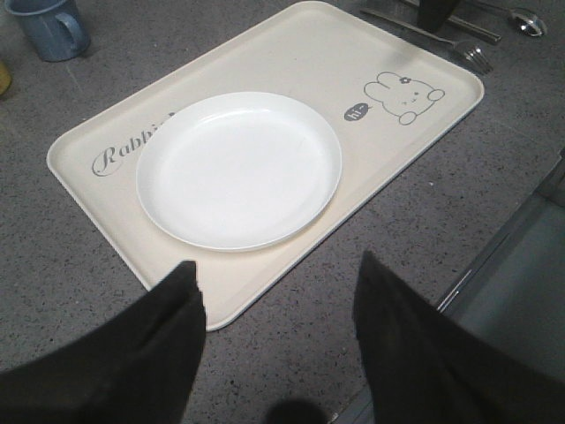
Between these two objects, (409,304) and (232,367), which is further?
(232,367)

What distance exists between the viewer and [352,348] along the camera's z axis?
30.0 centimetres

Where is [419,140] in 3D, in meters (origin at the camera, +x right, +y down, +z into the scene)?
(0.129, -0.049, 0.410)

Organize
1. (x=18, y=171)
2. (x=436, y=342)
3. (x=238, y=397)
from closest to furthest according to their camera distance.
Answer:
1. (x=436, y=342)
2. (x=238, y=397)
3. (x=18, y=171)

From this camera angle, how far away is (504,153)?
393 mm

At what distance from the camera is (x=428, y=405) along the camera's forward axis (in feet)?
0.252

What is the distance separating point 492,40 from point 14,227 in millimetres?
523

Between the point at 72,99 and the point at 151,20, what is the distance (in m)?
0.164

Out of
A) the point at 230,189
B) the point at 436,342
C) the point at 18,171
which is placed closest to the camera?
the point at 436,342

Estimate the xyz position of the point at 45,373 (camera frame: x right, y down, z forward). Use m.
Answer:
(-0.036, 0.027, 0.066)

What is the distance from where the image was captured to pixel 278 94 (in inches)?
18.34

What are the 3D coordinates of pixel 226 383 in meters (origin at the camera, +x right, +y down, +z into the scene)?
(-0.038, 0.128, 0.292)

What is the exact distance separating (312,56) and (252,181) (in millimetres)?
191

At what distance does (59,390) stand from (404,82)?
0.453 meters

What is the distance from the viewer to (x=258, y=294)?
12.74 inches

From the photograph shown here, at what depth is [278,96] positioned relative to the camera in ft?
1.441

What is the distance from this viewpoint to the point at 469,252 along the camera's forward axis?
33.7 cm

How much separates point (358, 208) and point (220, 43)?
0.961 feet

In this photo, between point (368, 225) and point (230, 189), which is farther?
point (230, 189)

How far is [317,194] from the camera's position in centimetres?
37.7

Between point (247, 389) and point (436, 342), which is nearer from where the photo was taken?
point (436, 342)

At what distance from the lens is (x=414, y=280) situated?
326mm

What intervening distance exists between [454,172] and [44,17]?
459 millimetres
